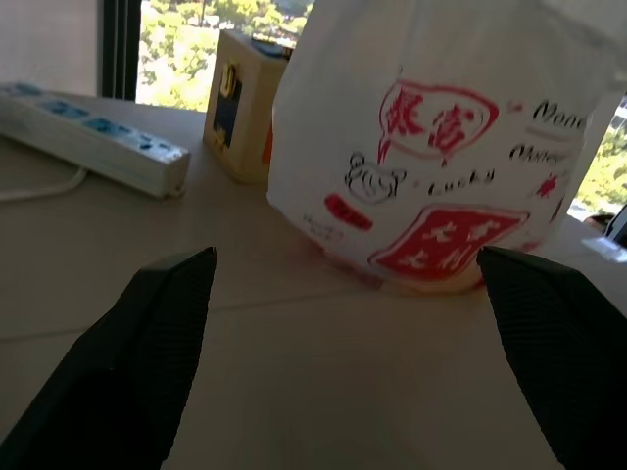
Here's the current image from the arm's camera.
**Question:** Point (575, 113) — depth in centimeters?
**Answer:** 23.1 cm

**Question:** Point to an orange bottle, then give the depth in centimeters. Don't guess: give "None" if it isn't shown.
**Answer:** None

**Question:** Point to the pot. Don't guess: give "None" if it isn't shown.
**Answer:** None

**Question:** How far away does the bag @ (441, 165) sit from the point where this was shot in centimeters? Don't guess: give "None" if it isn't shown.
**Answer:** 24.4 cm

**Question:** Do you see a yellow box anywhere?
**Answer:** yes

